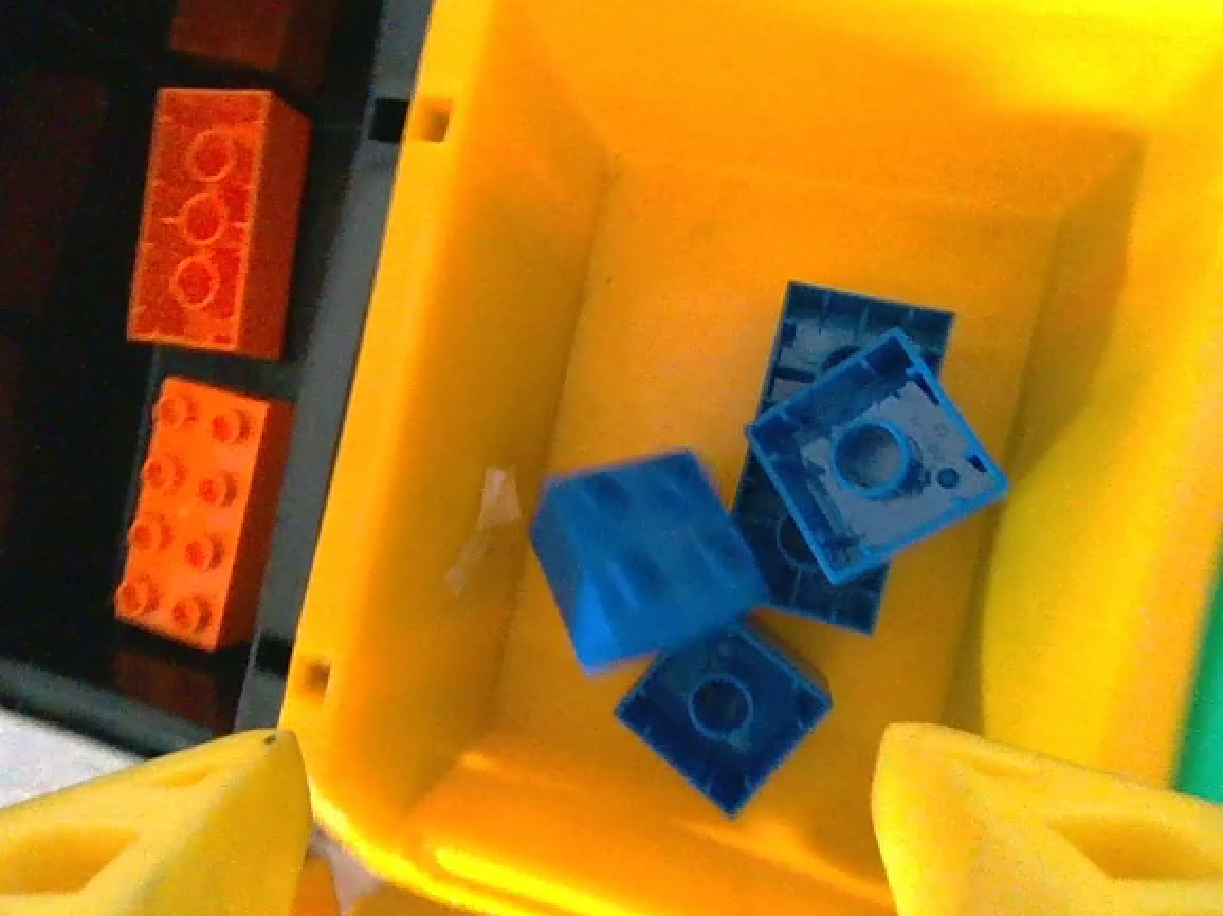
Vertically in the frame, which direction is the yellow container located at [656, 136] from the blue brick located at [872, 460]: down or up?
up
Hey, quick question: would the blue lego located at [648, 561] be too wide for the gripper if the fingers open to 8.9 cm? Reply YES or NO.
NO
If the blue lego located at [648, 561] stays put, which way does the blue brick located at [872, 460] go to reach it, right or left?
left
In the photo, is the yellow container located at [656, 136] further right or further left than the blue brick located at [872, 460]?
left
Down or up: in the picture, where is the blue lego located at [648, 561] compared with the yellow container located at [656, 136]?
down
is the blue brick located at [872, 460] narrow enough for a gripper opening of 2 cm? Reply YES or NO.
NO
